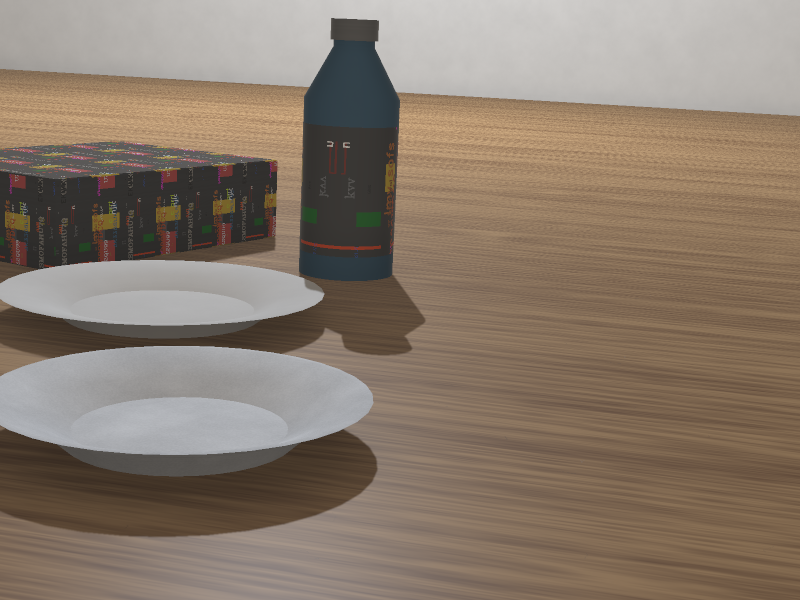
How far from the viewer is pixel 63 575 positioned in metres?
0.365

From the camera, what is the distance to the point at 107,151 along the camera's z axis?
3.139 ft

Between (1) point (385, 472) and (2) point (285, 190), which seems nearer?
(1) point (385, 472)

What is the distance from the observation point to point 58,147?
3.179ft

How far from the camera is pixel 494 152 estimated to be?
174.6 cm

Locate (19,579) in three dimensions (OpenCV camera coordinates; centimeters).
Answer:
(-10.7, 7.8, 36.1)

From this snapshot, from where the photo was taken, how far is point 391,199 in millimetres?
817

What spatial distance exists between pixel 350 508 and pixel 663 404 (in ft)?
0.636

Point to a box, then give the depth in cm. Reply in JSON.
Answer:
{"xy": [128, 202], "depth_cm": 83.4}

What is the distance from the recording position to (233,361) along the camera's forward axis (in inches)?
21.57

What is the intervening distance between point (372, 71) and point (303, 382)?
0.323 metres

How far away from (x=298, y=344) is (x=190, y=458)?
0.211 m

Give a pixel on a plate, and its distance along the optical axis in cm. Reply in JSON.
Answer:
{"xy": [179, 407], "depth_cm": 51.5}

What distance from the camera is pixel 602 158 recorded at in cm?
173.2

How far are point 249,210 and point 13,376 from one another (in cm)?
44.8

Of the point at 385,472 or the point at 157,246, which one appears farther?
the point at 157,246

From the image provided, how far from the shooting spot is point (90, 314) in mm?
669

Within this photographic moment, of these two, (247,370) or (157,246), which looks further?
(157,246)

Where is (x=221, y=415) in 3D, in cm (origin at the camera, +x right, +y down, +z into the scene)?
(-7.0, 4.5, 50.7)
